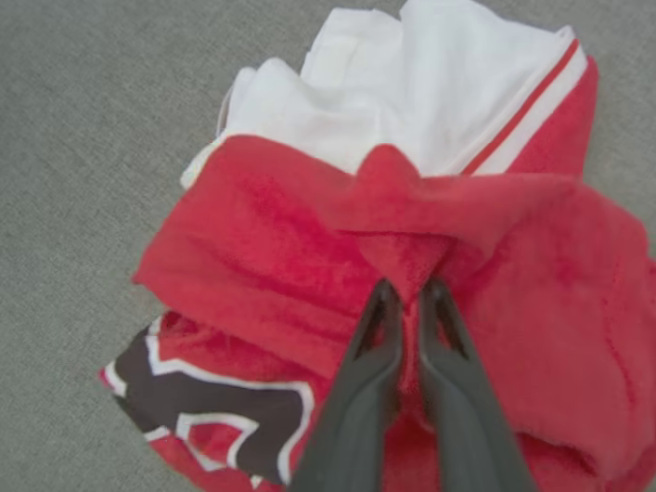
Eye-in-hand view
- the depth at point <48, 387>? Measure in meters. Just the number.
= 0.216
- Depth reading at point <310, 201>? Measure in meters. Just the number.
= 0.125
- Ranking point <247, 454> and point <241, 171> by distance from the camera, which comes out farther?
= point <241, 171>
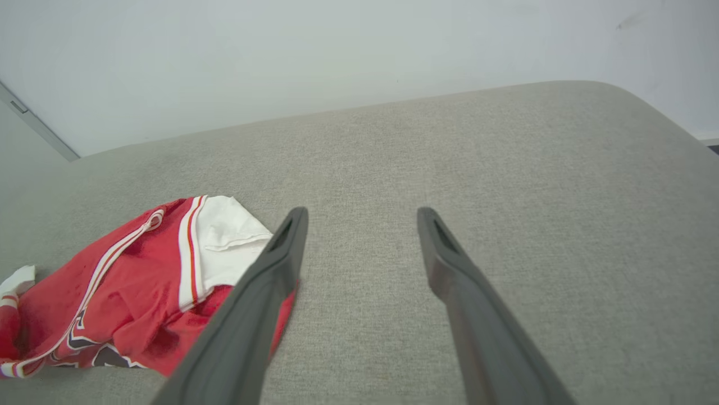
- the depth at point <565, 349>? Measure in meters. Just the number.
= 0.172
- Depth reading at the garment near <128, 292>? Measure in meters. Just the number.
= 0.201
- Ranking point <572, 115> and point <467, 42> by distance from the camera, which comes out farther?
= point <467, 42>
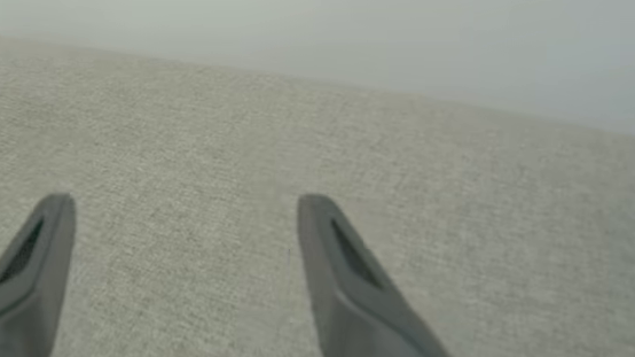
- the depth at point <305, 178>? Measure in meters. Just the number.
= 0.260
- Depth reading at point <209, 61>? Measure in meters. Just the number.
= 0.544
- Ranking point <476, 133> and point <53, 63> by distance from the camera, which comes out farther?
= point <53, 63>
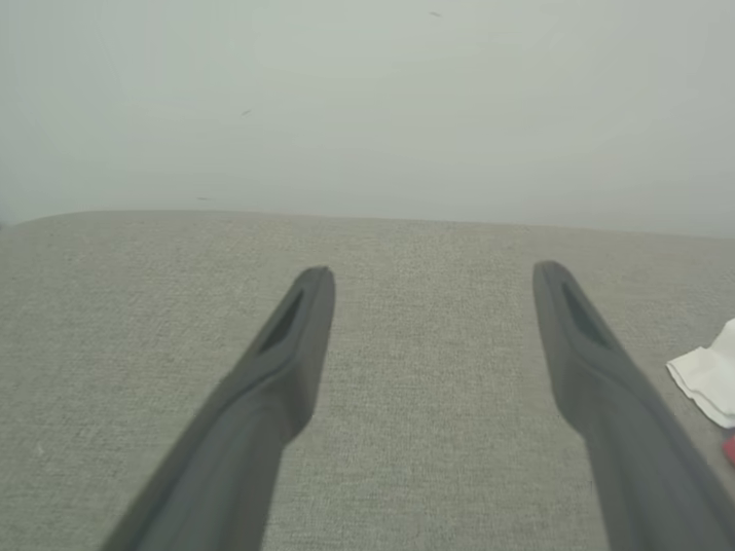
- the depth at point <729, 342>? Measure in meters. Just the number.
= 0.258
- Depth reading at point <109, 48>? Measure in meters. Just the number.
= 0.570
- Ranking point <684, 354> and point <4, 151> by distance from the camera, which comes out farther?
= point <4, 151>
